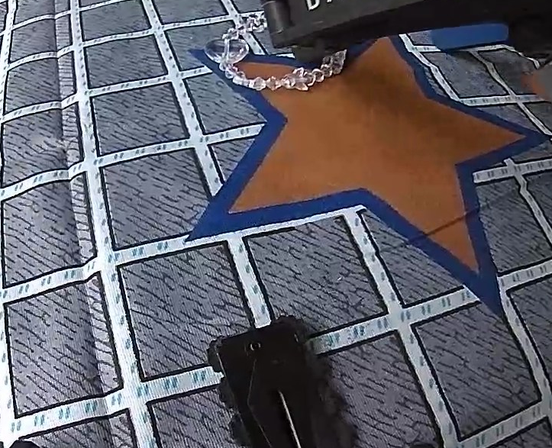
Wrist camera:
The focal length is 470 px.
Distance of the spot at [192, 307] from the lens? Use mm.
About 130 mm.
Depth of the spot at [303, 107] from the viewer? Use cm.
About 18.4 cm.
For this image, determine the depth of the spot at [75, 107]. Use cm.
About 17.7 cm.
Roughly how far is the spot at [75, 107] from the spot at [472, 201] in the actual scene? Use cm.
About 15.7 cm.
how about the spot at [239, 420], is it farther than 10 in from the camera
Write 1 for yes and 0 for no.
0
